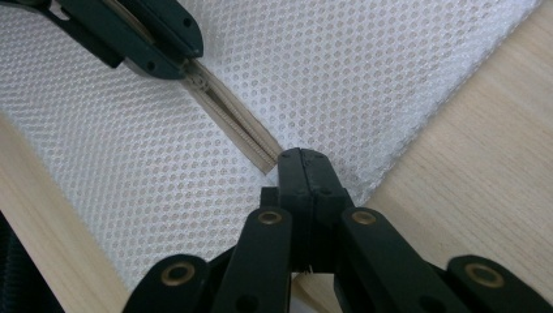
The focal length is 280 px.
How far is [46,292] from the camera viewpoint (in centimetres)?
15.4

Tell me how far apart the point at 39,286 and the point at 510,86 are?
24.3 cm

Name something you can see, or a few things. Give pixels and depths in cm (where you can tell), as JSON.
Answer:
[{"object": "white mesh bag", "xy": [365, 72]}, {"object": "zipper", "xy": [238, 134], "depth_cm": 12.0}]

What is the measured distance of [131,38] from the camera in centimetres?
9.1

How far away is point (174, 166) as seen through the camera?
0.124 m

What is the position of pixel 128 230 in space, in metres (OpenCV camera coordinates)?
(-0.064, 0.032, 0.123)

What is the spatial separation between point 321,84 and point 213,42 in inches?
2.09

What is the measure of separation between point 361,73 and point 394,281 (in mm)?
87

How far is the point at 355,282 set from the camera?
0.060 metres

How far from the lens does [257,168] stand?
11.6 centimetres

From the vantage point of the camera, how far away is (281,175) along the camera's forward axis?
0.263 ft

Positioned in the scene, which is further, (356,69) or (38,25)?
(38,25)

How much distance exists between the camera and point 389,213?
107 mm

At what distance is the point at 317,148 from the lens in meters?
0.112

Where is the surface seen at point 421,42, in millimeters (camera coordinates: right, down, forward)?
(58, -45, 112)

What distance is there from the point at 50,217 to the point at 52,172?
0.021 metres

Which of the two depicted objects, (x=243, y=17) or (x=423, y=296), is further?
(x=243, y=17)
